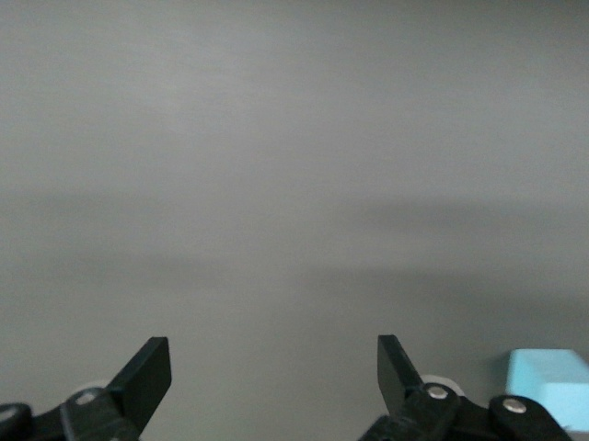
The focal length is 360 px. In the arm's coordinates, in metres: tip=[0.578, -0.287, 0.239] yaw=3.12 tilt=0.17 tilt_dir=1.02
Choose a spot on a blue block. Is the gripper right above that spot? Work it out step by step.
Blue block: pixel (550, 377)
Where the gripper would land: (306, 230)
Gap right in the picture ≈ 0.263 m
Gap up in the picture ≈ -0.154 m
Picture right, in the arm's axes = (cos(yaw), sin(yaw)) = (cos(3.12), sin(3.12)) = (-1.000, 0.022)
Picture up, in the arm's axes = (-sin(yaw), cos(yaw)) = (-0.022, -1.000)
Move = gap right × picture right + gap up × picture up = 0.263 × (-1.000, 0.022) + (-0.154) × (-0.022, -1.000) = (-0.260, 0.160) m
New position = tip + move = (0.578, -0.287) + (-0.260, 0.160) = (0.318, -0.127) m
Length of the move = √((-0.260)² + 0.160²) = 0.305 m
Lined up (within 0.02 m)? 0.305 ≥ 0.02, so no
